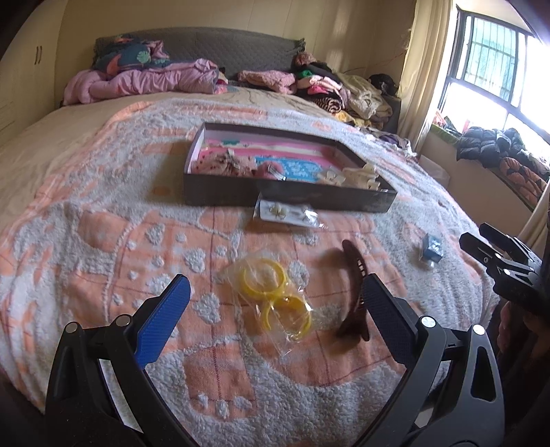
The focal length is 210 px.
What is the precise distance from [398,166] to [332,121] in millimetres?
416

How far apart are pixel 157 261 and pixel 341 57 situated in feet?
9.122

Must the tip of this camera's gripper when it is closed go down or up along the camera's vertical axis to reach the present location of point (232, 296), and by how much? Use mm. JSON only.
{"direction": "down", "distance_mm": 25}

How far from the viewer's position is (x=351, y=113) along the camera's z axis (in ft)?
5.240

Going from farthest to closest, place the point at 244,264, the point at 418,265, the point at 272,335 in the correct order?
1. the point at 418,265
2. the point at 244,264
3. the point at 272,335

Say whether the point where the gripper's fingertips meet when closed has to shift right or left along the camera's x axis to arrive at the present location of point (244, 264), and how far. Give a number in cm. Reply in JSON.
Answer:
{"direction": "left", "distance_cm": 2.5}

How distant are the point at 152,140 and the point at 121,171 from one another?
0.442 ft

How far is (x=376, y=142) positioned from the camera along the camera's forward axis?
76.0 cm

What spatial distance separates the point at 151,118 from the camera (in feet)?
1.580

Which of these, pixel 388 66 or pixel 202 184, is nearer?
pixel 202 184

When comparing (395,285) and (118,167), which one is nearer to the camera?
(395,285)

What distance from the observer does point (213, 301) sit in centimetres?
14.7

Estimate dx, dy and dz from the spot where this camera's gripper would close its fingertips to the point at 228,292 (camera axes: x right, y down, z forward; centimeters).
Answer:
(-3.6, 2.2, 2.6)

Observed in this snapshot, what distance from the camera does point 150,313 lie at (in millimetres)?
67

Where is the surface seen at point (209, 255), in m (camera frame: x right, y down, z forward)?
(-0.056, 0.032, 0.178)

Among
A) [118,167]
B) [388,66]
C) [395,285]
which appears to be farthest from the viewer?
[388,66]

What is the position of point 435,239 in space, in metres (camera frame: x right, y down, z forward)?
(0.236, 0.030, 0.243)

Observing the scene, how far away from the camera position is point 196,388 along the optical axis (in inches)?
3.82

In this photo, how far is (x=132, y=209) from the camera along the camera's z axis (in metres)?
0.190

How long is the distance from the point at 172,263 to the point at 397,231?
28.6cm

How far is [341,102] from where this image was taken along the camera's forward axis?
5.057ft

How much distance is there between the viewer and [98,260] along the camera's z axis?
0.445ft

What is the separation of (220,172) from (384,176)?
0.375 metres

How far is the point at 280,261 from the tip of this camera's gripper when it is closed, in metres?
0.060

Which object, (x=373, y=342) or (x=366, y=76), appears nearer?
(x=373, y=342)

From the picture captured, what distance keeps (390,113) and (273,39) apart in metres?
1.340

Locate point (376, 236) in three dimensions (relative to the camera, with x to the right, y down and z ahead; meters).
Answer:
(0.134, 0.023, 0.253)
